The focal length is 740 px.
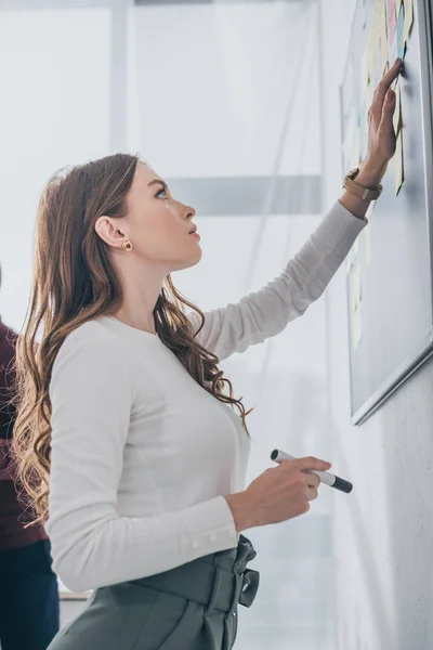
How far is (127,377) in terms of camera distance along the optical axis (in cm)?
93

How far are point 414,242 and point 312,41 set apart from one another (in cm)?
188

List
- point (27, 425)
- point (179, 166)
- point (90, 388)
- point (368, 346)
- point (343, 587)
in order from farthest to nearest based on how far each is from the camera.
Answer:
point (179, 166)
point (343, 587)
point (368, 346)
point (27, 425)
point (90, 388)

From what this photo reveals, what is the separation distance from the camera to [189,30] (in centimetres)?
274

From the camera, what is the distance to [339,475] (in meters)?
2.27

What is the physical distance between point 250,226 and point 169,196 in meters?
1.45

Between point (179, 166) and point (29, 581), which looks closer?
point (29, 581)

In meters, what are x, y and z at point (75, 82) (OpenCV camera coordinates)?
(-0.53, -0.91, 2.76)

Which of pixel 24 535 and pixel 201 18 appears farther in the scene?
pixel 201 18

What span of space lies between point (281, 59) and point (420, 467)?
78.6 inches

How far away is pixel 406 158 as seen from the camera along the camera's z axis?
1077mm

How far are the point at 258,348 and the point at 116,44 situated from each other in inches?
49.8

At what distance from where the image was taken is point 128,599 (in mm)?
920

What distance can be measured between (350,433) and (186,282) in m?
0.83

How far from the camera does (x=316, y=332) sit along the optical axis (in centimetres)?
253

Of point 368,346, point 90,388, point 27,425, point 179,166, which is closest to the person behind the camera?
point 90,388

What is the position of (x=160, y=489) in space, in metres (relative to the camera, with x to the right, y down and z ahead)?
(-0.07, 0.21, 0.95)

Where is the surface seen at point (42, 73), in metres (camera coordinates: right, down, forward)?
(-0.65, -0.94, 2.77)

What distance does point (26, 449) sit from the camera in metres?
1.25

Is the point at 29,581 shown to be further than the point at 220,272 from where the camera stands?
No

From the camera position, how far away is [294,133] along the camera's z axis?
104 inches

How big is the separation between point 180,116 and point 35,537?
5.37 ft

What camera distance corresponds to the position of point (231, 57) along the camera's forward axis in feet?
8.89
